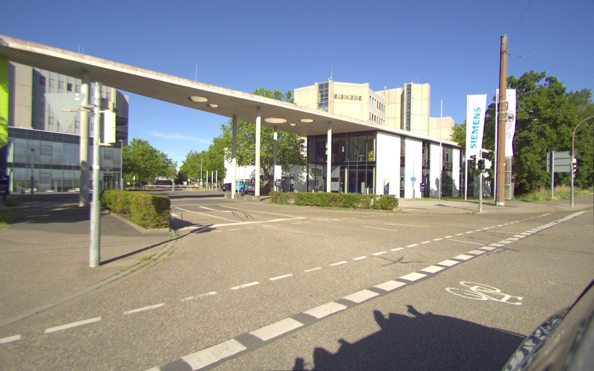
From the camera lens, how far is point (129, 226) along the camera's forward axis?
10472 millimetres

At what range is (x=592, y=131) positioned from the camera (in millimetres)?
35261

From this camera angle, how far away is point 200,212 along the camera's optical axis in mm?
16184

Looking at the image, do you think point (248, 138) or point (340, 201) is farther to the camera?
point (248, 138)

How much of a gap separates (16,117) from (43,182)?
40467 mm

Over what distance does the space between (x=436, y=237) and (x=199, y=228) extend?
743 cm

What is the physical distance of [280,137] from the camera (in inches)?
1622

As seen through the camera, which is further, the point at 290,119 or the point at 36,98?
the point at 36,98

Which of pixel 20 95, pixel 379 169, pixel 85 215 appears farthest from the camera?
pixel 20 95

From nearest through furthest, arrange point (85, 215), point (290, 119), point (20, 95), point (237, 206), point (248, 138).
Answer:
point (85, 215) < point (237, 206) < point (290, 119) < point (248, 138) < point (20, 95)

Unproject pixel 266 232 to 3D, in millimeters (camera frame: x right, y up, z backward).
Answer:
(-837, -1529, -9546)

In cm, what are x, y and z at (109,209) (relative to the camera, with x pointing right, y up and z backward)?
(-915, -134, -1534)

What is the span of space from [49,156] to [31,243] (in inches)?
1716

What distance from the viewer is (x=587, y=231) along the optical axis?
9638 millimetres

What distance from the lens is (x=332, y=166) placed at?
38823 mm

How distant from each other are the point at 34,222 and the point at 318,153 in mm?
34939

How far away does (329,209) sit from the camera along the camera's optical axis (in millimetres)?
18095

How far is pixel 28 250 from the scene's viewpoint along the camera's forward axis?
21.3 ft

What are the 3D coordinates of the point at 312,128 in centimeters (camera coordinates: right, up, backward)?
(234, 611, -3667)

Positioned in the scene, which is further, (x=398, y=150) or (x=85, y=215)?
(x=398, y=150)

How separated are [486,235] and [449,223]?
102 inches

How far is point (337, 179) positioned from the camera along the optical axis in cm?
4615

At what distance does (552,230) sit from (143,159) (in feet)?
201
